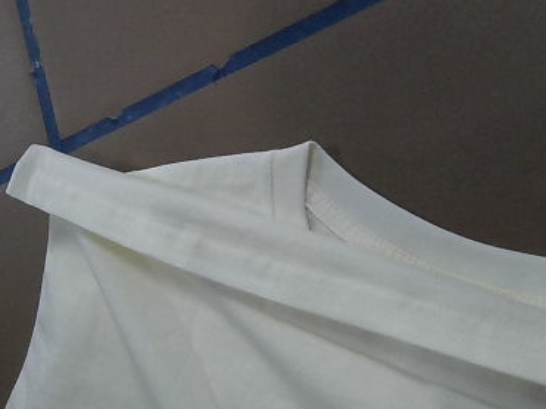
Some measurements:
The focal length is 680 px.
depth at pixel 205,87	0.382 metres
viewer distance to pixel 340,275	0.328 metres
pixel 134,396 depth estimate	0.383 metres
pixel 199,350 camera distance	0.367 metres
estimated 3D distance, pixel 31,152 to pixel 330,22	0.206 metres
